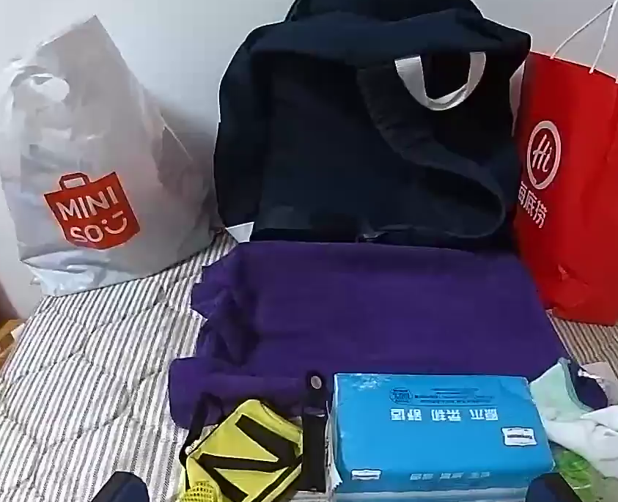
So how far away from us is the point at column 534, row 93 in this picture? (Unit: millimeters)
The camera is 497 millimeters from the point at column 534, row 93.

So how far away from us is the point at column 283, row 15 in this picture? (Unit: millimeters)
The camera is 526 millimeters from the point at column 283, row 15.

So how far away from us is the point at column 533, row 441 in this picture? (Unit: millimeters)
The camera is 264 millimeters from the point at column 533, row 441.

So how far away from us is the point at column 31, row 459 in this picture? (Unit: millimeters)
The camera is 313 millimeters from the point at column 31, row 459.

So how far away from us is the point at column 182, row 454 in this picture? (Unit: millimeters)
The camera is 307 millimeters from the point at column 182, row 454.

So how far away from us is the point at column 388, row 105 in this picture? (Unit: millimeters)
The camera is 457 millimeters from the point at column 388, row 105.

